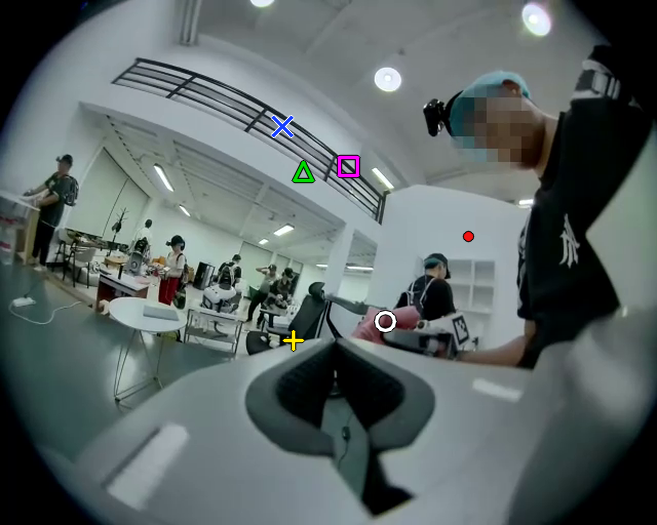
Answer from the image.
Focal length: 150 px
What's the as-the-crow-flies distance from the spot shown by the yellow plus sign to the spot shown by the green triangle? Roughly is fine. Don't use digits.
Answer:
two hundred forty-three centimetres
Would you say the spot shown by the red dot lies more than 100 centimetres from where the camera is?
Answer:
yes
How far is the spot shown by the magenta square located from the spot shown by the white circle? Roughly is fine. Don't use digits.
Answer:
three hundred sixty-four centimetres
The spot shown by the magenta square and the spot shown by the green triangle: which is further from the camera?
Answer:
the spot shown by the magenta square
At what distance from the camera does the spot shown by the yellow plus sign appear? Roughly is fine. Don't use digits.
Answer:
one hundred fifty centimetres
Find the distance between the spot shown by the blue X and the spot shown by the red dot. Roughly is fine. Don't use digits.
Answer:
three hundred sixty-five centimetres
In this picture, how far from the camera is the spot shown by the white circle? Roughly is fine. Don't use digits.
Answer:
twenty-three centimetres
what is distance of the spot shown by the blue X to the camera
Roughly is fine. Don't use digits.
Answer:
two hundred thirteen centimetres
